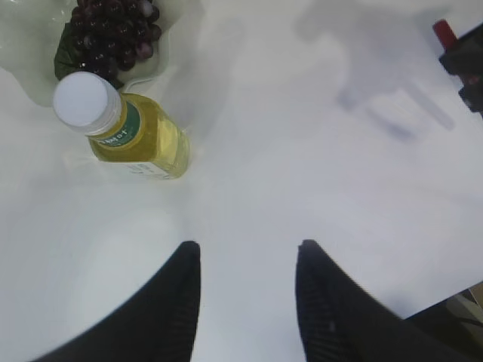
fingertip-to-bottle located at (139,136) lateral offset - 3 in left.
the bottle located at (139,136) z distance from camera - 12 in.
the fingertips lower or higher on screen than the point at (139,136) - Lower.
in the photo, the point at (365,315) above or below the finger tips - Below.
